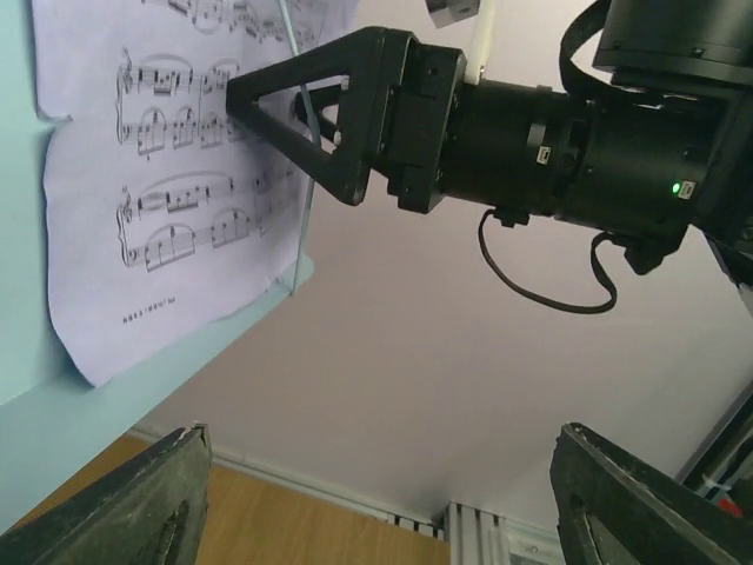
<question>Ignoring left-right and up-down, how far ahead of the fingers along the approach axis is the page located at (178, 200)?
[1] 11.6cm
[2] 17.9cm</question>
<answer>1</answer>
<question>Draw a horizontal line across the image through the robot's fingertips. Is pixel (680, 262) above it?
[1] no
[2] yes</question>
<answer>2</answer>
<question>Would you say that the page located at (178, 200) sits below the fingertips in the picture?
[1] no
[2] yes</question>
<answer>1</answer>
